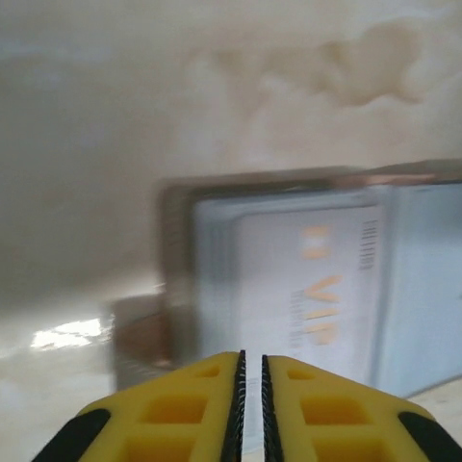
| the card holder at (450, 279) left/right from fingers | 83 millimeters right. |
